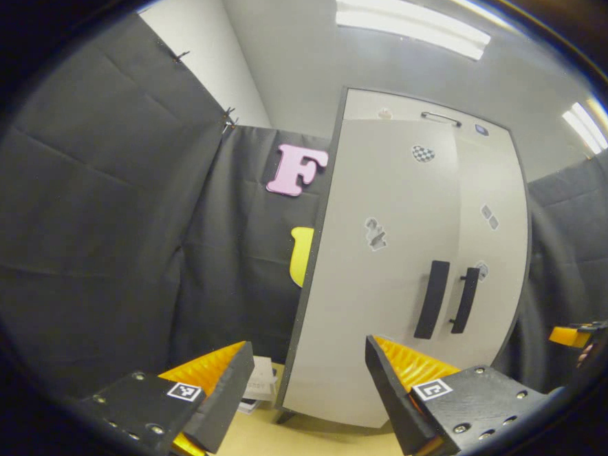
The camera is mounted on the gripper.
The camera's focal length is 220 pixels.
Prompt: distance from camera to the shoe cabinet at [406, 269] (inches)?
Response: Approx. 14.4 inches.

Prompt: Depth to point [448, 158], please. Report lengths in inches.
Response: Approx. 14.4 inches.

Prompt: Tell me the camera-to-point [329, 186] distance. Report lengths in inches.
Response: Approx. 18.9 inches.

